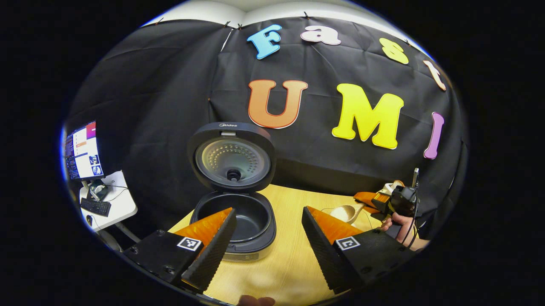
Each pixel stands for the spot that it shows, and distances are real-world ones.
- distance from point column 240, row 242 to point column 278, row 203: 34.6 centimetres
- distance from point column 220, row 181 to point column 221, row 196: 4.9 centimetres
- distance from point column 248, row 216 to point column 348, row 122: 56.2 centimetres
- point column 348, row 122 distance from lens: 49.1 centimetres
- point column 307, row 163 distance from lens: 60.8 centimetres
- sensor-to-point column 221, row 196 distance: 35.1 centimetres
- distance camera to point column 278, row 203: 55.2 centimetres
